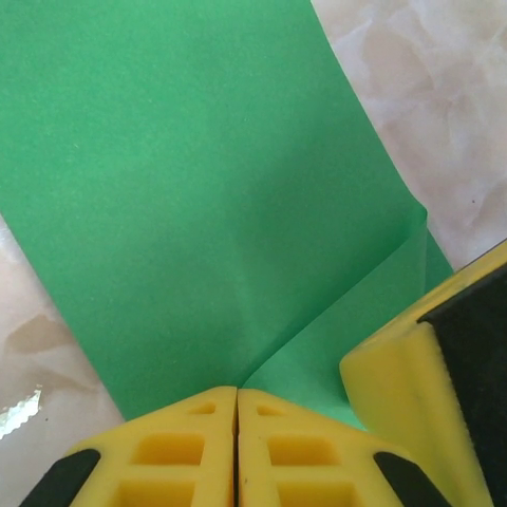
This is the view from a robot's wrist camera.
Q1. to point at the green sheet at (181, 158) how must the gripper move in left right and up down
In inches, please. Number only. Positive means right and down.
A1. [-1, -2]

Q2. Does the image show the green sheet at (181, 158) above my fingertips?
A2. yes

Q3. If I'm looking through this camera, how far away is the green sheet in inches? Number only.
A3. 4

